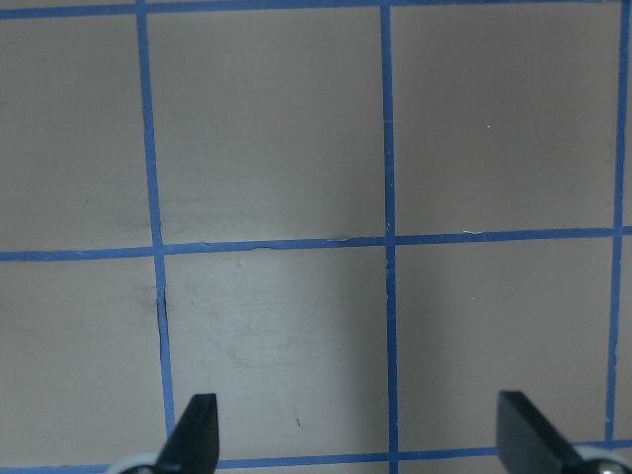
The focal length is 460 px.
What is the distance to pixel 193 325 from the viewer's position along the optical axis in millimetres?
484

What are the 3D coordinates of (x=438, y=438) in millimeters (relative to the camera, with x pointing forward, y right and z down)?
(504, 131, 224)

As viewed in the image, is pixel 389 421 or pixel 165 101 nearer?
pixel 165 101

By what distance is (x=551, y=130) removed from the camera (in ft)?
1.545

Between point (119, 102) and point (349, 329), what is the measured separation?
0.331 m

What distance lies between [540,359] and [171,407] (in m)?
0.404

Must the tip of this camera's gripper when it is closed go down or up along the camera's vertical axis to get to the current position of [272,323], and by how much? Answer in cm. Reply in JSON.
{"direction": "down", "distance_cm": 3.4}

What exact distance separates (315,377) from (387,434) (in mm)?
102

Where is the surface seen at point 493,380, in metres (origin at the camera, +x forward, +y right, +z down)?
(0.498, 0.189, 0.158)

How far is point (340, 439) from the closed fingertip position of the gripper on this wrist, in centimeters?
37.8

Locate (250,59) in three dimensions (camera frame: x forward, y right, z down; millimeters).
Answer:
(457, -70, -177)

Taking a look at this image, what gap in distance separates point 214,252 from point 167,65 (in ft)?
0.633

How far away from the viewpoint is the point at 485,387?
0.499 m

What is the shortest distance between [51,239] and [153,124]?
6.27 inches

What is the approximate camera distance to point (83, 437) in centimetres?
49.4

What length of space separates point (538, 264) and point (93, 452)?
523 mm

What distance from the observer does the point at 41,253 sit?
472mm

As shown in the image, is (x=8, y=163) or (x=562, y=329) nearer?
(x=8, y=163)

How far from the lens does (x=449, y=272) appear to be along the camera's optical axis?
1.588 feet

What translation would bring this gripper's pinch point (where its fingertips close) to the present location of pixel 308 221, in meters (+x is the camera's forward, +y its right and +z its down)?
(0.315, -0.024, -0.074)

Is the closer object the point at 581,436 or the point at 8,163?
the point at 8,163

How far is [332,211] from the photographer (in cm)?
47.5

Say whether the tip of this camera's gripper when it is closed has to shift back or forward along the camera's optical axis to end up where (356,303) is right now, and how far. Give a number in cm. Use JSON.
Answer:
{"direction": "forward", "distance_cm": 32.5}

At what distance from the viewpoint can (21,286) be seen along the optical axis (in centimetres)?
47.5

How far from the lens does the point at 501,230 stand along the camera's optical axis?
481mm
